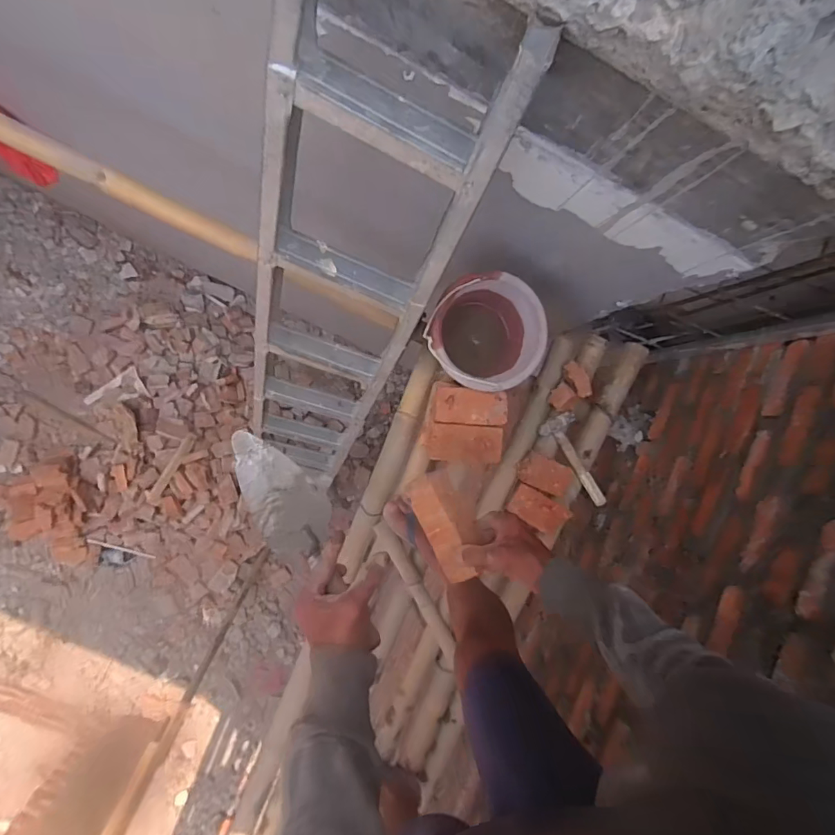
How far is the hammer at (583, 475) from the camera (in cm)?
120.4
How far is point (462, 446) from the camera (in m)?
1.024
